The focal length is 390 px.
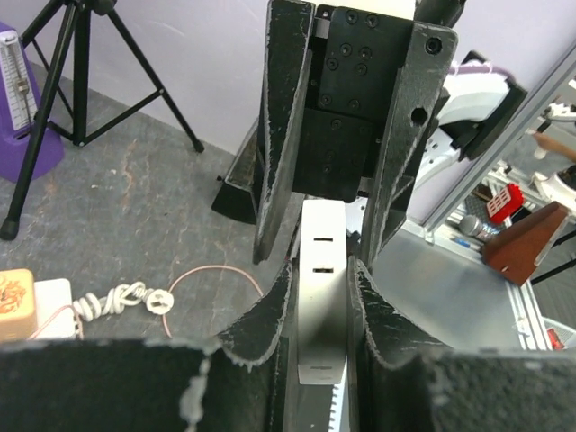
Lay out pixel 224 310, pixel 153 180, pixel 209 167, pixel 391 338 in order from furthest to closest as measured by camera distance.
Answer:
pixel 209 167
pixel 153 180
pixel 224 310
pixel 391 338

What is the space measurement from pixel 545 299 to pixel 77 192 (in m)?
2.538

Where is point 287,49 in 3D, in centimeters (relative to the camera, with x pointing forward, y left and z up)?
(18.2, 0.0, 7.7)

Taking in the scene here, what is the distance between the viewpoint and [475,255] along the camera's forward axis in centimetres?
89.7

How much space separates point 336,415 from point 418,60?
1.573ft

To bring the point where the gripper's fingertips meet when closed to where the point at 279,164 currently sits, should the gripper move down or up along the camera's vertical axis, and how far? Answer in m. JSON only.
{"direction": "up", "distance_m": 0.041}

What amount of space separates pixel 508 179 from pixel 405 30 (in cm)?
122.7

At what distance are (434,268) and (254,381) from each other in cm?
82.6

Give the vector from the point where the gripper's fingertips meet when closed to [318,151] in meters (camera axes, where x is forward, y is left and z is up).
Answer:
(0.068, -0.003, 0.055)

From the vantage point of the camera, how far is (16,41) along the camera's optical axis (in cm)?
51.9

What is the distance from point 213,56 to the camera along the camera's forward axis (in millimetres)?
766

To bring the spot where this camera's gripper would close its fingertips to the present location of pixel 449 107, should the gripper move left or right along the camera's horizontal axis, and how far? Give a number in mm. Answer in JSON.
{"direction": "right", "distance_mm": 156}

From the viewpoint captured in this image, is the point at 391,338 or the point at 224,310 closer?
the point at 391,338

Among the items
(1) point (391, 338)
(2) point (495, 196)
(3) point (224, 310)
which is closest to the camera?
(1) point (391, 338)

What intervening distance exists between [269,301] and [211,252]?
55.0 cm

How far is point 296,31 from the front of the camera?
0.592 ft

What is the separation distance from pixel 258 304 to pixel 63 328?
1.444 ft

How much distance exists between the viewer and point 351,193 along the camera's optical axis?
223 millimetres

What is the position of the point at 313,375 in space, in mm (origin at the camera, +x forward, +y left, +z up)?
(130, -9, -54)

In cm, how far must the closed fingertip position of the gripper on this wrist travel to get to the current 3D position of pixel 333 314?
2.8

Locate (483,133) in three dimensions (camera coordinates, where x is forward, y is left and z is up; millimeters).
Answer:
(497, -263, 111)

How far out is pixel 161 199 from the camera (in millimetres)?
676

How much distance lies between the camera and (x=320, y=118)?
8.20 inches

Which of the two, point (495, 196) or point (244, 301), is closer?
point (244, 301)

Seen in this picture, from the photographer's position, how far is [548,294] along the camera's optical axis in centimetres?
226.4

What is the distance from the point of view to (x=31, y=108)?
0.578 metres

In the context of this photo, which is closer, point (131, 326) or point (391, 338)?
point (391, 338)
